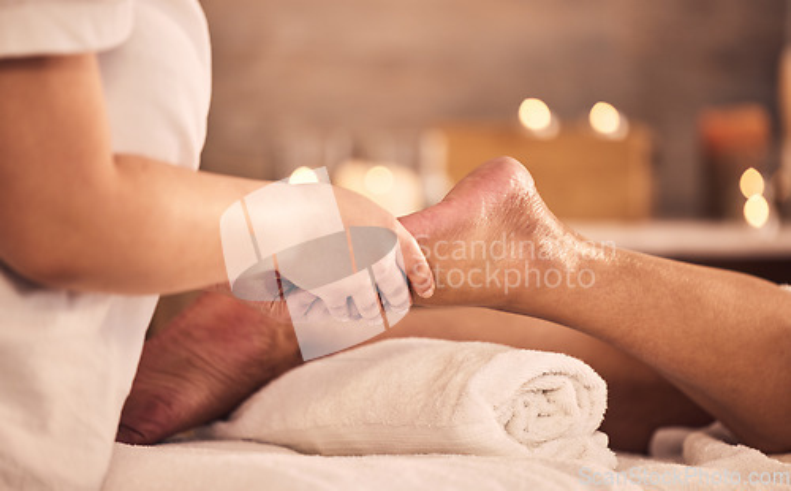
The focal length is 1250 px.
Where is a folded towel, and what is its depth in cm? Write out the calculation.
Position in the image: (432, 403)
Opposite edges: (204, 434), (603, 403)
Apparent size = √((603 − 204)² + (434 − 403)²) = 400 px
Physical size ≈ 34.0 cm
Depth = focal length × physical size ÷ apparent size = 1250 × 34.0 ÷ 400 = 106.2 cm
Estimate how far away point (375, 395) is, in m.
1.090
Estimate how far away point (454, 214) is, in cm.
107.3
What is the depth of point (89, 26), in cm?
85.5
